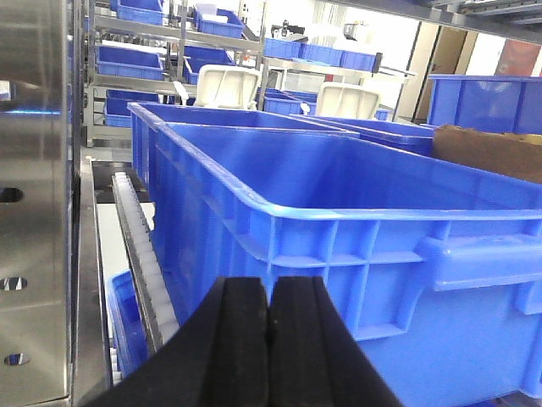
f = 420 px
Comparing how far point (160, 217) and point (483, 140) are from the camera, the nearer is point (160, 217).
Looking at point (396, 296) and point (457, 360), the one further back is point (457, 360).
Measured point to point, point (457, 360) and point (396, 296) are 90 millimetres apart.
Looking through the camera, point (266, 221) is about 217 millimetres away.
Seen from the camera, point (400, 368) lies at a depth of 276 millimetres.
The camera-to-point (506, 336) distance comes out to 308 millimetres.
